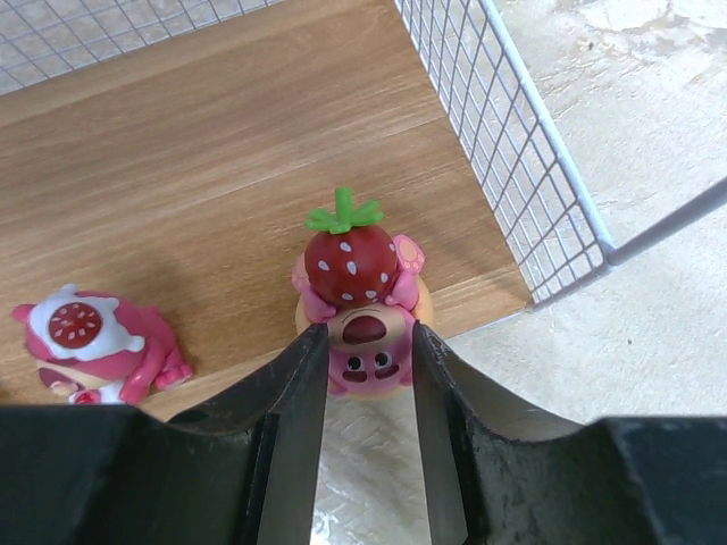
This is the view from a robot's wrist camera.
1. What would you say the width of the strawberry is?
(1) 51 mm (2) 28 mm (3) 95 mm (4) 15 mm
2
2. Estimate the distance from the camera to the pink-and-white toy @ (102, 349).
(1) 136 mm (2) 196 mm
1
3. Report the depth value at the strawberry.
(1) 236 mm (2) 135 mm
2
